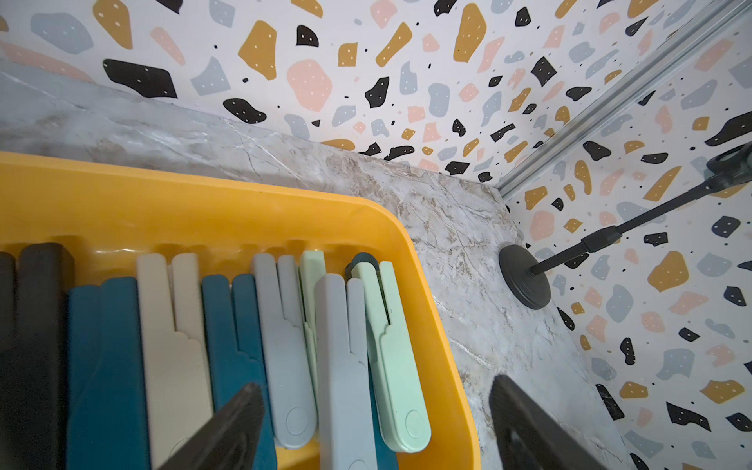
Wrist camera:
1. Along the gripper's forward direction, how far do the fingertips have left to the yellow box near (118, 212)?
Roughly 0.100 m ahead of the tips.
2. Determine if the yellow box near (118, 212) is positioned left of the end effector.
Yes.
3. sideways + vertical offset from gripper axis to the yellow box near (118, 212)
The gripper should go 0.165 m left and 0.028 m up.
